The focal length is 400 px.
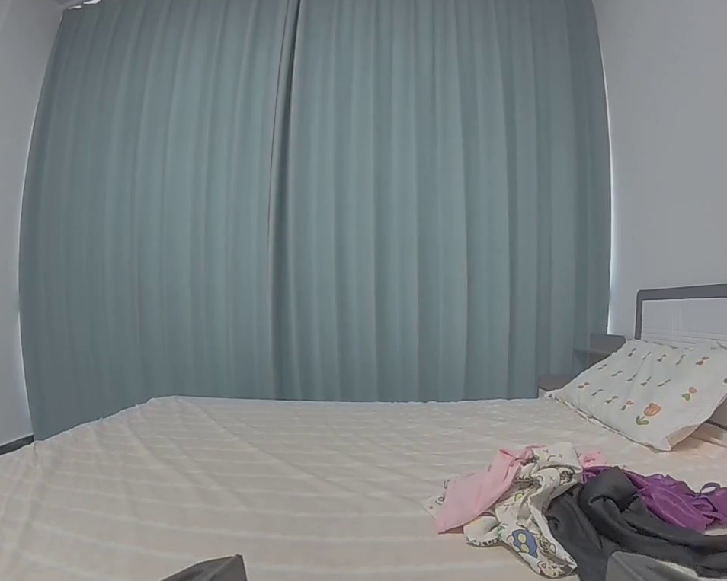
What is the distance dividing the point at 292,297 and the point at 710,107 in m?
1.84

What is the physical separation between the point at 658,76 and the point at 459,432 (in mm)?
1614

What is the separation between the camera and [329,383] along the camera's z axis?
1.85m

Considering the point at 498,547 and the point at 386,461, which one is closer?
the point at 498,547

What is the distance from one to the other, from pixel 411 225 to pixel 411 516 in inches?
56.82

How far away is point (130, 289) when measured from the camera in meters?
2.01

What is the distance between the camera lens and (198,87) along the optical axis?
79.61 inches

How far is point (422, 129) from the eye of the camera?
6.148 feet

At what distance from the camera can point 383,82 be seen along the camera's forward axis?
6.282 feet

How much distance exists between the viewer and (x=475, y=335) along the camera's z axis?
1.79m

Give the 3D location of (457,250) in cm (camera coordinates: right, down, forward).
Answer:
(43.1, -19.4, 181.8)

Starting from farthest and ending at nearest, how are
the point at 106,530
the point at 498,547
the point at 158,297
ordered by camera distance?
the point at 158,297 > the point at 106,530 > the point at 498,547

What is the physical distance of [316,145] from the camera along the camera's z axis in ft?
6.32

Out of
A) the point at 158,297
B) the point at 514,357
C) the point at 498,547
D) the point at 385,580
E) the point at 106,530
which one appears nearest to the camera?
the point at 385,580

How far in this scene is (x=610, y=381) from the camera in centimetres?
116.7

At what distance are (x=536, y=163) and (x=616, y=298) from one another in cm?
76.0

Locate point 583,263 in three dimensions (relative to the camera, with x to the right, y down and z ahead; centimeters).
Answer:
(106.6, -16.3, 177.4)

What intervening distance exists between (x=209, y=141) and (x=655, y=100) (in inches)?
80.87

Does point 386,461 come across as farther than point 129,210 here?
No

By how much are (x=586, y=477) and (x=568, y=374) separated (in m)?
1.39

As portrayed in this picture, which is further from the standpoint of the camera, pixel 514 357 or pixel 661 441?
pixel 514 357

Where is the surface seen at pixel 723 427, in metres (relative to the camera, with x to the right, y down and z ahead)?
(1.045, 0.358, 0.813)

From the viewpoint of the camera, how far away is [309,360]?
6.132ft
